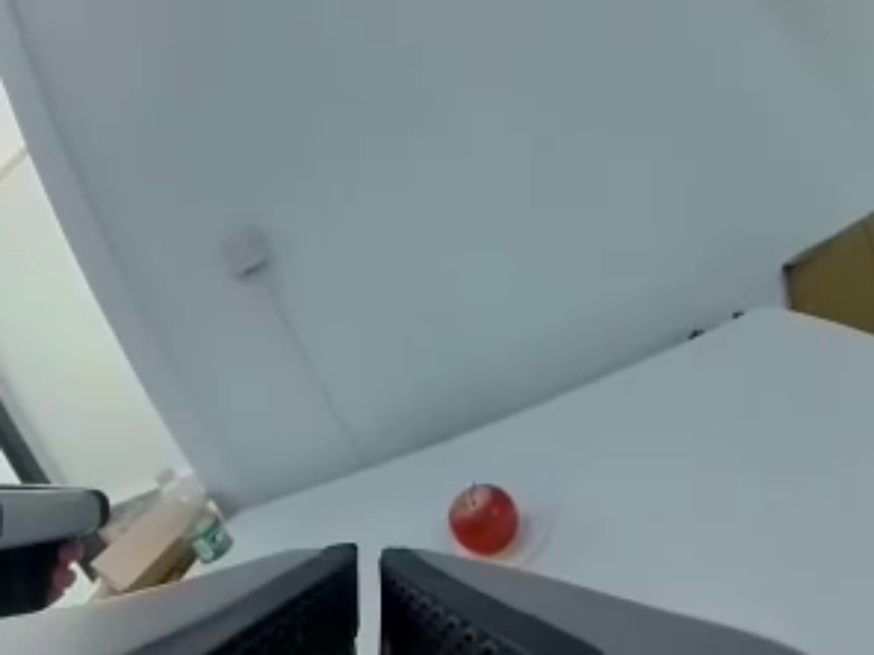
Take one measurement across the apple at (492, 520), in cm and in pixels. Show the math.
True size ≈ 8.1 cm
Edge pixels: (447, 520), (521, 520)
Size in pixels = 521 − 447 = 74 px
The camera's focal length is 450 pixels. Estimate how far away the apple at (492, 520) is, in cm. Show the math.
Distance = focal length × true size / size in pixels = 450 × 8.1 / 74 = 49.3 cm
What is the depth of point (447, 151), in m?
0.795
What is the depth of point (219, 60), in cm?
78.7
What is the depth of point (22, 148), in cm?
113.2
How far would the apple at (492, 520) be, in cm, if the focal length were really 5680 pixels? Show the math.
Distance = focal length × true size / size in pixels = 5680 × 8.1 / 74 = 621.7 cm
